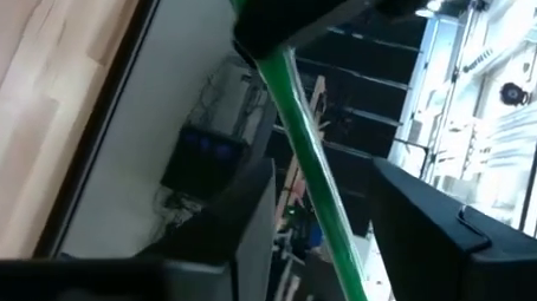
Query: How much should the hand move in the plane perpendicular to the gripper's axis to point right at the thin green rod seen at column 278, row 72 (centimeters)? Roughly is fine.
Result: left by 1; up by 3
